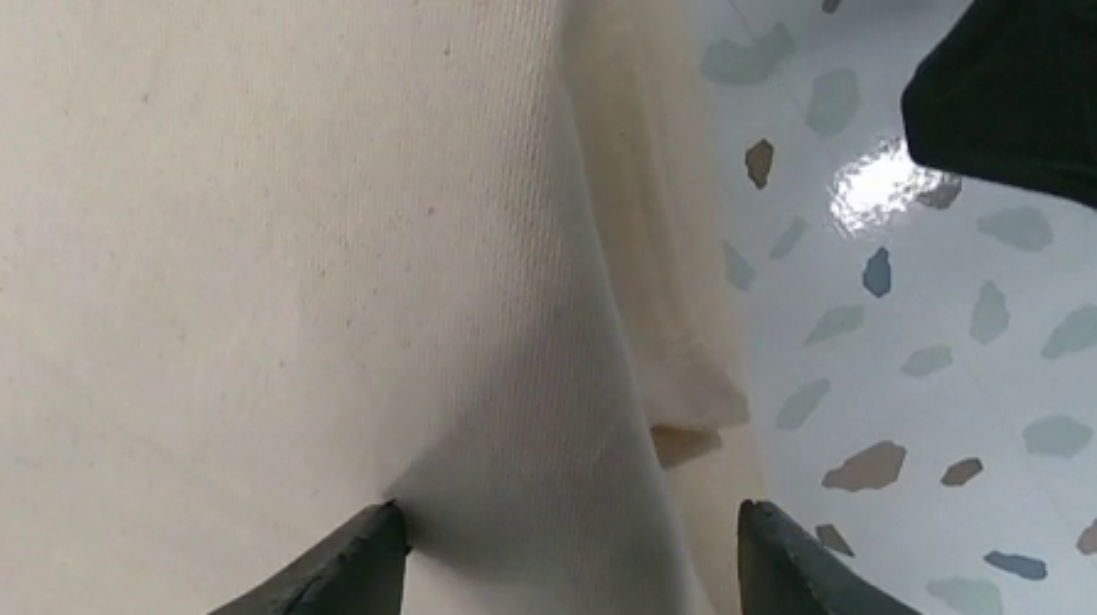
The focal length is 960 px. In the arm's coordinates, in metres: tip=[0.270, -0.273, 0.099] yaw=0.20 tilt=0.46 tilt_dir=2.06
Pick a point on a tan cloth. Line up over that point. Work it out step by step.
Tan cloth: at (242, 72)
Spot straight below the gripper: (572, 515)
Gap right in the image ≈ -0.045 m
Gap up in the image ≈ 0.065 m
Image right, in the arm's axes = (cos(yaw), sin(yaw)) = (cos(0.20), sin(0.20)) = (0.980, 0.199)
Image up, in the arm's axes = (-sin(yaw), cos(yaw)) = (-0.199, 0.980)
Move = gap right * image right + gap up * image up = -0.045 * (0.980, 0.199) + 0.065 * (-0.199, 0.980) = (-0.057, 0.055) m
Goal = tip + move = (0.270, -0.273) + (-0.057, 0.055) = (0.213, -0.218) m
Length of the move = sqrt((-0.057)^2 + 0.055^2) = 0.079 m
Lined up before moving (within 0.02 m)? 0.079 >= 0.02, so no
